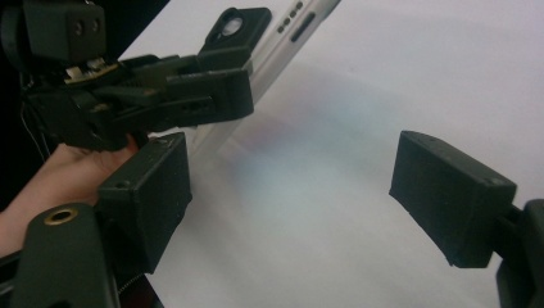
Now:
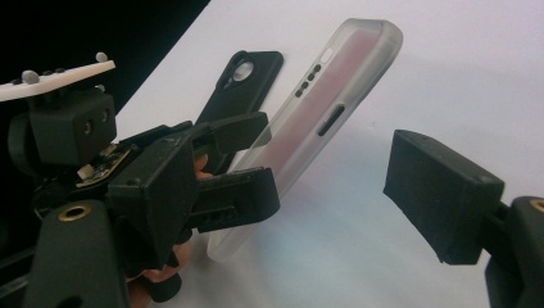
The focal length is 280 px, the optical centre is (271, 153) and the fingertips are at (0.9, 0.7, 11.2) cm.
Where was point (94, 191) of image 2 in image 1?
[82, 89]
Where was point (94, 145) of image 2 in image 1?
[84, 49]
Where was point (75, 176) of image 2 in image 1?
[63, 74]
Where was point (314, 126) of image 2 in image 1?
[288, 34]
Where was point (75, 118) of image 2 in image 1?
[67, 12]
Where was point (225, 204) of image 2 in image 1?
[203, 95]
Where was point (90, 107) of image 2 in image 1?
[82, 8]
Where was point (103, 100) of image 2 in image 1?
[94, 9]
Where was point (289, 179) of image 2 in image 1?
[263, 84]
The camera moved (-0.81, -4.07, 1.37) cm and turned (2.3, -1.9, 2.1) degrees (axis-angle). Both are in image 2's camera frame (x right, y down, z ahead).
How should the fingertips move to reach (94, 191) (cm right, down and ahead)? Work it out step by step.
In image 1: (82, 89)
Lens distortion: small
With the camera's turn undone = (82, 89) rotated by (-2.3, 1.9, -2.1) degrees = (95, 109)
Disparity in y = 109 − 191 = -82 px
Pixels from centre = 109 − 153 = -44 px
Depth = (focal length × move down − pixels from centre × move ahead) ÷ disparity = (280 × (-4.07) − (-44) × 1.37) ÷ (-82) = (-1139.6 − (-60.28)) ÷ (-82) = -1079.32 ÷ (-82) = 13.2 cm
Right of the camera = (x − centre x) × depth ÷ focal length = (94 − 271) × 13.2 ÷ 280 = -8.3 cm
Down from the camera = (y − centre y) × depth ÷ focal length = (191 − 153) × 13.2 ÷ 280 = 1.8 cm
Offset = (right, down, depth) − fingertips = (-8.3, 1.8, 13.2) − (0.9, 0.7, 11.2) = (-9.2, 1.1, 2.0) cm
Between the fingers? no
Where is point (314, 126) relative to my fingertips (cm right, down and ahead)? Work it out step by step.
In image 1: (288, 34)
Lens distortion: small
With the camera's turn undone = (288, 34) rotated by (-2.3, 1.9, -2.1) degrees = (293, 46)
Disparity in y = 46 − 126 = -80 px
Pixels from centre = 46 − 153 = -107 px
Depth = (focal length × move down − pixels from centre × move ahead) ÷ disparity = (280 × (-4.07) − (-107) × 1.37) ÷ (-80) = (-1139.6 − (-146.59)) ÷ (-80) = -993.01 ÷ (-80) = 12.4 cm
Right of the camera = (x − centre x) × depth ÷ focal length = (314 − 271) × 12.4 ÷ 280 = 1.9 cm
Down from the camera = (y − centre y) × depth ÷ focal length = (126 − 153) × 12.4 ÷ 280 = -1.2 cm
Offset = (right, down, depth) − fingertips = (1.9, -1.2, 12.4) − (0.9, 0.7, 11.2) = (1.0, -1.9, 1.2) cm
Between the fingers? no
